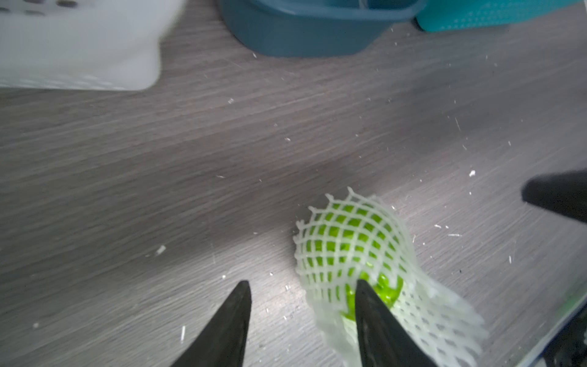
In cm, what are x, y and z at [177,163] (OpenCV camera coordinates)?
(-8.7, -0.9, 14.7)

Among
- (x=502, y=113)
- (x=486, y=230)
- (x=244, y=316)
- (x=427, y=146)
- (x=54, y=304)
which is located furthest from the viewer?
(x=502, y=113)

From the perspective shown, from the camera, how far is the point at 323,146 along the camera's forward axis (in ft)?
0.598

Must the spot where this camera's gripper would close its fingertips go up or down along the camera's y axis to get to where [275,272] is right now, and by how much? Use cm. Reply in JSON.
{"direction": "down", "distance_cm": 2.1}

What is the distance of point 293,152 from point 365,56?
11.9 cm

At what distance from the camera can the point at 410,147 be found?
21.2 cm

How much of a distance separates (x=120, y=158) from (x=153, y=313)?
0.327 feet

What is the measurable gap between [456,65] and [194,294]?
13.43 inches

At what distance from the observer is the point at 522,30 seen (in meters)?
0.287

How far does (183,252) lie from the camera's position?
14.5 cm

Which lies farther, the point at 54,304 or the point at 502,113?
the point at 502,113

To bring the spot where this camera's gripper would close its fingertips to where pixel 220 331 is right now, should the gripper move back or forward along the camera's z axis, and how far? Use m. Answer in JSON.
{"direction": "back", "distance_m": 0.030}

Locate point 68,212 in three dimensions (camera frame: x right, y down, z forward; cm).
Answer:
(-14.3, 2.1, 12.7)

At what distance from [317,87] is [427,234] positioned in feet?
0.586

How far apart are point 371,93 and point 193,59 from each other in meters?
0.158

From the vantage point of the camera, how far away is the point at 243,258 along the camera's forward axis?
0.157m

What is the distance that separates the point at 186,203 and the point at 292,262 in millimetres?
91

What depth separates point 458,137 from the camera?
0.235 metres

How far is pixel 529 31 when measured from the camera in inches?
11.54

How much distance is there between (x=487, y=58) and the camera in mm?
259

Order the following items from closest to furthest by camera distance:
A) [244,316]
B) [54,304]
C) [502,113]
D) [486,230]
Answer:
1. [244,316]
2. [54,304]
3. [486,230]
4. [502,113]

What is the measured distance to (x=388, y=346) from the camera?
62 mm

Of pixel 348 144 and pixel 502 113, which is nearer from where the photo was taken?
pixel 348 144

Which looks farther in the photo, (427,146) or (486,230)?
(486,230)

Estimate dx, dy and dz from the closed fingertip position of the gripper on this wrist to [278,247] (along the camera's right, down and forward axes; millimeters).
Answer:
(-16, 3, 71)

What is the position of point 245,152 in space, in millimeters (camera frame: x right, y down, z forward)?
(-42, -18, 162)

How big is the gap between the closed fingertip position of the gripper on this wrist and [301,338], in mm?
103
